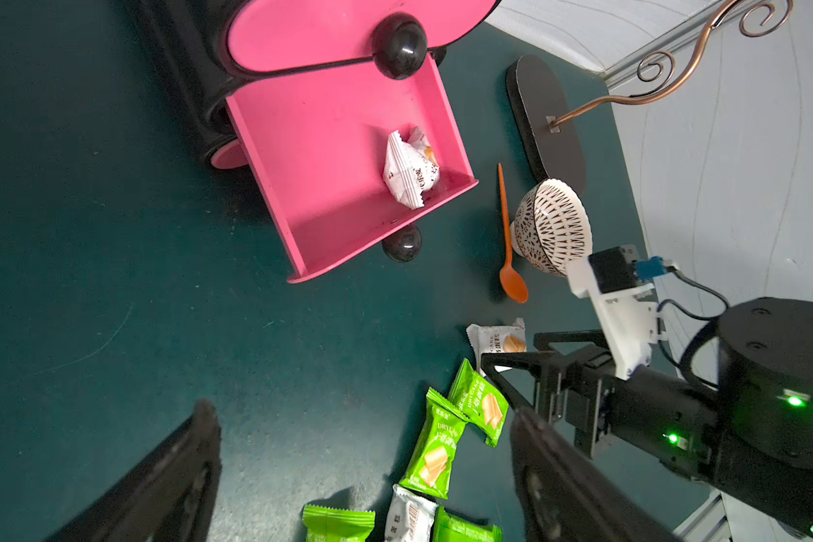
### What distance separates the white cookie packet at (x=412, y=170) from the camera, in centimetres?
23.1

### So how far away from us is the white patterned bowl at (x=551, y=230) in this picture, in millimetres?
430

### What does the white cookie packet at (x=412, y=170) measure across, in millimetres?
43

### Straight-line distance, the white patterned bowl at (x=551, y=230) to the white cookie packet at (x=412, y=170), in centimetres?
29.2

